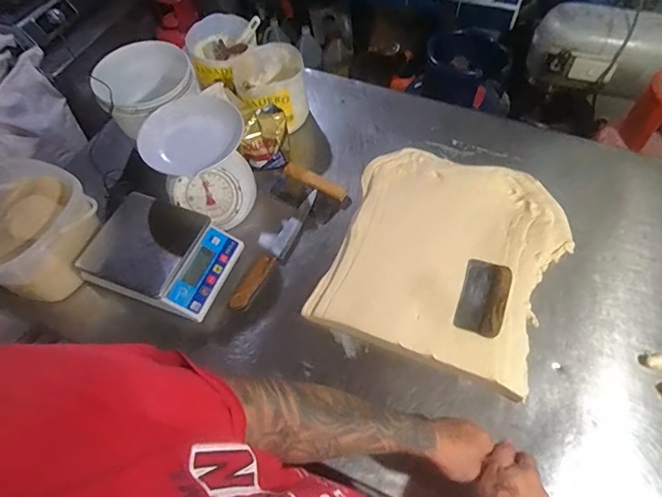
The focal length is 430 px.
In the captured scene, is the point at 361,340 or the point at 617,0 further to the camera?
the point at 617,0

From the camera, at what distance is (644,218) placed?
0.88 m

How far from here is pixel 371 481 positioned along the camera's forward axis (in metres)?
0.66

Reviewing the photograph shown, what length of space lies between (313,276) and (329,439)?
1.249 feet

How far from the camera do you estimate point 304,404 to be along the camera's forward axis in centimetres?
46.9

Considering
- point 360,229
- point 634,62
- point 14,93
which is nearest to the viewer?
point 360,229

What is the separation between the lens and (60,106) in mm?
1607

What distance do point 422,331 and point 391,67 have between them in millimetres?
1667

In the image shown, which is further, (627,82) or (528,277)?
(627,82)

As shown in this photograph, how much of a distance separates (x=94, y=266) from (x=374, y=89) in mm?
783

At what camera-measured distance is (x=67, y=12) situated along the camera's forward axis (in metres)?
1.71

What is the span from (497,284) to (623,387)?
25.5cm

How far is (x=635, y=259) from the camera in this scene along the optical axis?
2.705ft

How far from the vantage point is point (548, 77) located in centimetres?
139.9

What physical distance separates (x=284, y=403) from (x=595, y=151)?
0.92 m

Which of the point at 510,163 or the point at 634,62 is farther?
the point at 634,62

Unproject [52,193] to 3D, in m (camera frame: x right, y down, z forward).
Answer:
(-0.510, -0.100, 0.793)

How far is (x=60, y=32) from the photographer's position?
5.511 feet

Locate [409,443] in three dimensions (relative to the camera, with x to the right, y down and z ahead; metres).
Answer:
(0.096, 0.239, 0.532)

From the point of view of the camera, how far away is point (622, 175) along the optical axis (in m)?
0.95

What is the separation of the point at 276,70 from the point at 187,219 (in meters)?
0.44

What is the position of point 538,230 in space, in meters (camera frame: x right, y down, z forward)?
(0.405, -0.035, 0.845)

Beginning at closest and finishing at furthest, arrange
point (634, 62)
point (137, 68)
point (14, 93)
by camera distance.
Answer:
1. point (137, 68)
2. point (634, 62)
3. point (14, 93)
